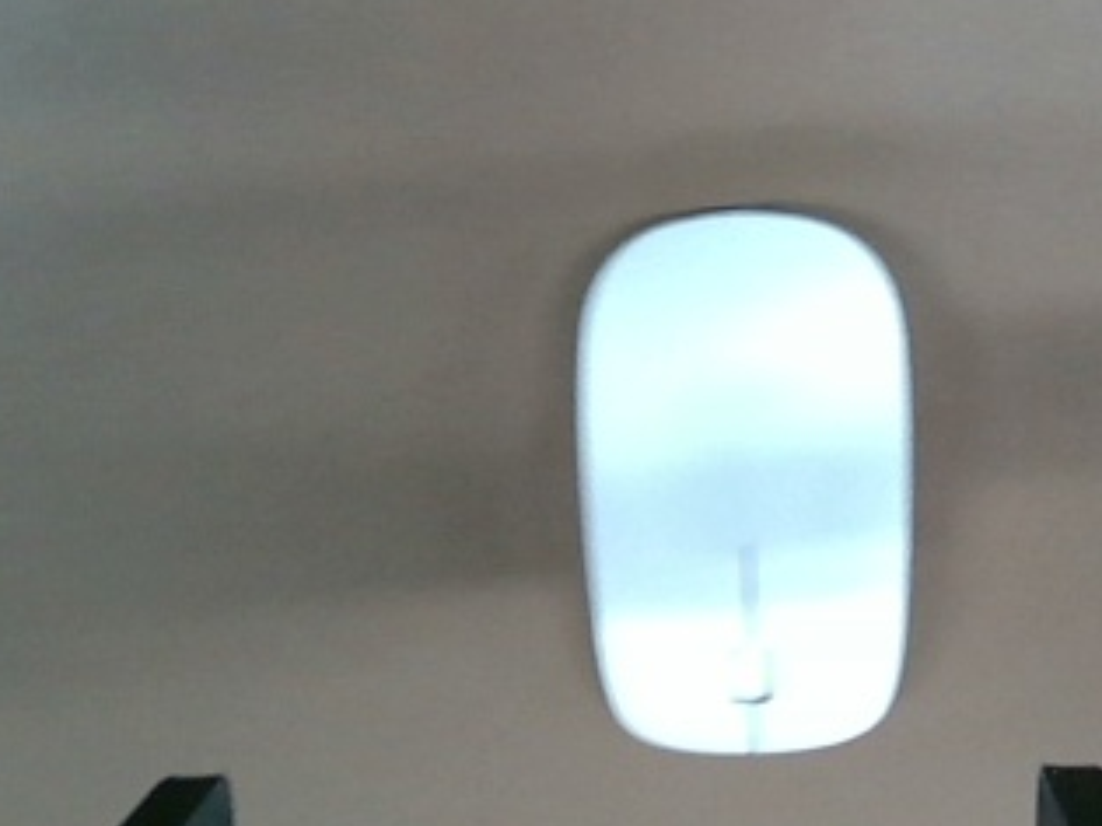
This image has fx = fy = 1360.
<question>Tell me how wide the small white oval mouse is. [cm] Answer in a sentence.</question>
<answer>My estimate is 6.1 cm.</answer>
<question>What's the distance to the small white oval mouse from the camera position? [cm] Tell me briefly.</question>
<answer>Looks like 24.6 cm.</answer>
